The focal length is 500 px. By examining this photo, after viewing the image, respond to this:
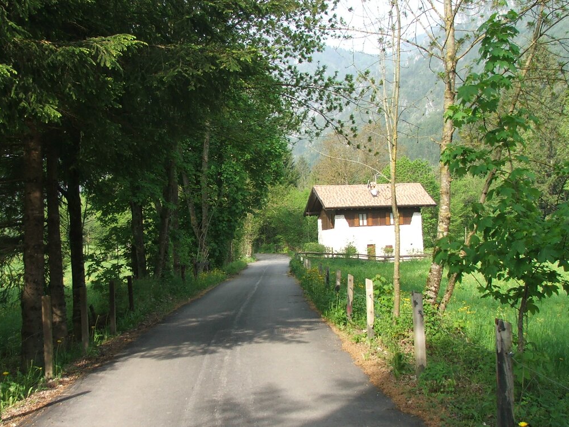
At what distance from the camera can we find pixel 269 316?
13.5 metres

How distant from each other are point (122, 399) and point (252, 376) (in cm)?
185

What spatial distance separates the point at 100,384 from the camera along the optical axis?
7.25 m

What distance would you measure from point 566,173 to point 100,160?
750 centimetres

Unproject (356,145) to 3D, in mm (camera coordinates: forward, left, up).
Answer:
(11091, -1586, 1490)

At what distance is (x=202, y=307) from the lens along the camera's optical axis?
16.5 m

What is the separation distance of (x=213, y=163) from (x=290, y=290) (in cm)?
1072

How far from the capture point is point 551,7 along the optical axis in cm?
875

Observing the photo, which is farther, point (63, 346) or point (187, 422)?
point (63, 346)

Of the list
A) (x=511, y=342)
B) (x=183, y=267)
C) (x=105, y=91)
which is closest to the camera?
(x=511, y=342)

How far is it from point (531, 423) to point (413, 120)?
7079 millimetres

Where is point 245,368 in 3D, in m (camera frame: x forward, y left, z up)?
(7.80, 0.61, -2.40)

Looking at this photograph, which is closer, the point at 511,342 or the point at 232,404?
the point at 511,342

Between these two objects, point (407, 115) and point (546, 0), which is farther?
point (407, 115)

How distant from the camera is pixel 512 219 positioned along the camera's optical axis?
4.62 metres

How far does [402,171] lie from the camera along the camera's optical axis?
75.1 meters

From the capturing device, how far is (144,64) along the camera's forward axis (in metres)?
8.14

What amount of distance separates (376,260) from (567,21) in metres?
31.9

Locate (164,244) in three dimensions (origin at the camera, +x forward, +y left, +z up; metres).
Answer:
(19.66, 4.72, -1.20)

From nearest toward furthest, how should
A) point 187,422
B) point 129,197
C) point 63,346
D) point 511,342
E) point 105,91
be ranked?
point 511,342
point 187,422
point 105,91
point 63,346
point 129,197

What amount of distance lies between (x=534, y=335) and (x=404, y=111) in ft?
15.9

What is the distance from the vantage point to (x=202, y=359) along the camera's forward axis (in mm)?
8493

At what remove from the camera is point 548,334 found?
985 cm
